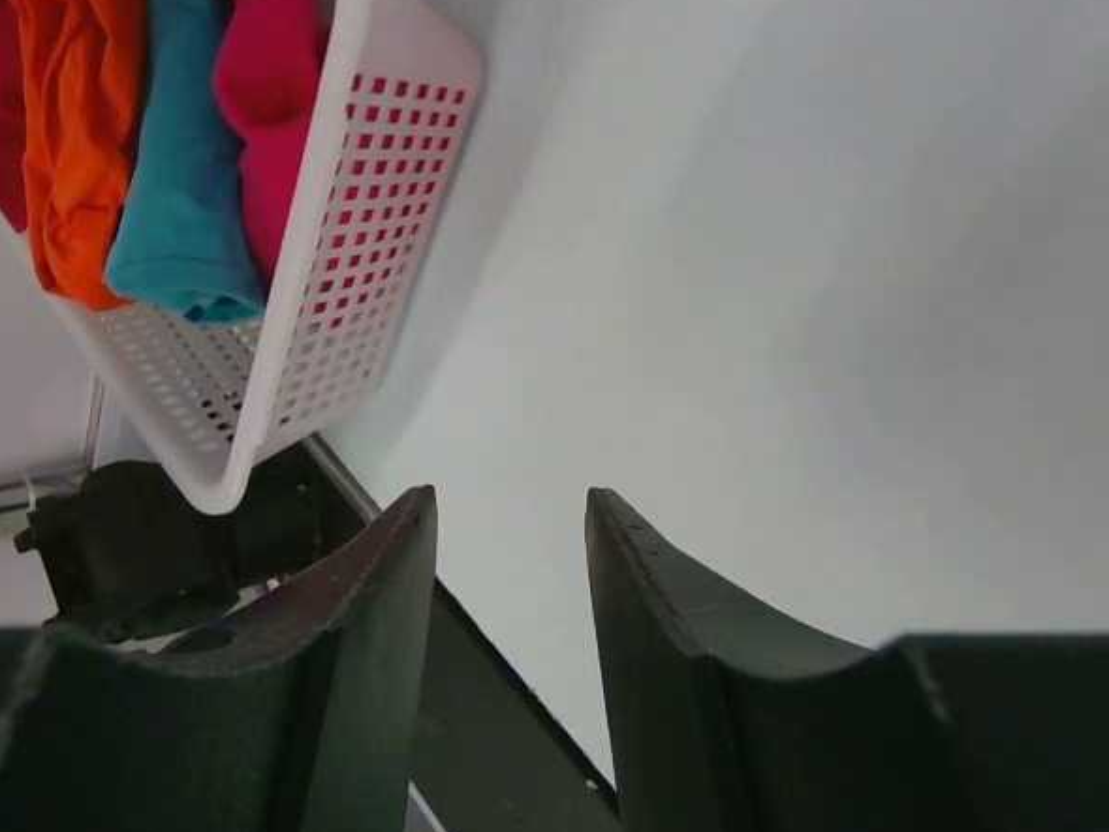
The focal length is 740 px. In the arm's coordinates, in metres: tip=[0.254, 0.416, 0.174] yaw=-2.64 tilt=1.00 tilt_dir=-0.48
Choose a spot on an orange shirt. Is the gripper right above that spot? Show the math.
Orange shirt: pixel (79, 4)
Going straight down, the gripper lands at: (797, 420)
Offset right in the picture ≈ -0.268 m
Offset up in the picture ≈ 0.178 m
Picture right, in the arm's axes = (cos(yaw), sin(yaw)) = (cos(-2.64), sin(-2.64)) = (-0.877, -0.481)
Picture up, in the arm's axes = (-sin(yaw), cos(yaw)) = (0.481, -0.877)
Move = offset right × picture right + offset up × picture up = -0.268 × (-0.877, -0.481) + 0.178 × (0.481, -0.877) = (0.321, -0.027) m
Goal = tip + move = (0.254, 0.416) + (0.321, -0.027) = (0.575, 0.389) m
Length of the move = √(0.321² + (-0.027)²) = 0.322 m
Lined up (within 0.02 m)? 0.322 ≥ 0.02, so no
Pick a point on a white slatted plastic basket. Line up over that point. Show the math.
White slatted plastic basket: pixel (217, 397)
Going straight down, the gripper lands at: (797, 420)
Offset right in the picture ≈ -0.315 m
Offset up in the picture ≈ -0.004 m
Picture right, in the arm's axes = (cos(yaw), sin(yaw)) = (cos(-2.64), sin(-2.64)) = (-0.877, -0.481)
Picture up, in the arm's axes = (-sin(yaw), cos(yaw)) = (0.481, -0.877)
Move = offset right × picture right + offset up × picture up = -0.315 × (-0.877, -0.481) + (-0.004) × (0.481, -0.877) = (0.274, 0.155) m
Goal = tip + move = (0.254, 0.416) + (0.274, 0.155) = (0.528, 0.571) m
Length of the move = √(0.274² + 0.155²) = 0.315 m
Lined up to begin with (within 0.02 m)? 0.315 ≥ 0.02, so no
